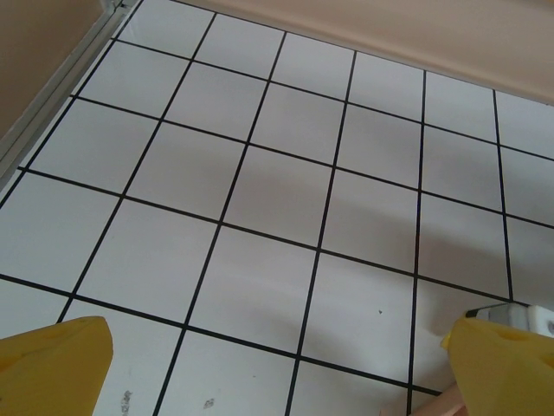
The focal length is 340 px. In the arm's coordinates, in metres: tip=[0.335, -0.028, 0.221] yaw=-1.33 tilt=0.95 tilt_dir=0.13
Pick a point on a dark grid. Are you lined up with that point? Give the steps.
Dark grid: at (72, 295)
Where the gripper would land if lowered vertically: (238, 369)
Error right in the image ~ -0.144 m
Error up in the image ~ 0.056 m
Image right, in the arm's axes = (cos(yaw), sin(yaw)) = (cos(-1.33), sin(-1.33)) = (0.238, -0.971)
Image up, in the arm's axes = (-sin(yaw), cos(yaw)) = (0.971, 0.238)
Move = error right * image right + error up * image up = -0.144 * (0.238, -0.971) + 0.056 * (0.971, 0.238) = (0.020, 0.153) m
New position = tip + move = (0.335, -0.028) + (0.020, 0.153) = (0.355, 0.125) m
Distance to move = sqrt(0.020**2 + 0.153**2) = 0.154 m
Lined up (within 0.02 m)? 0.154 >= 0.02, so no
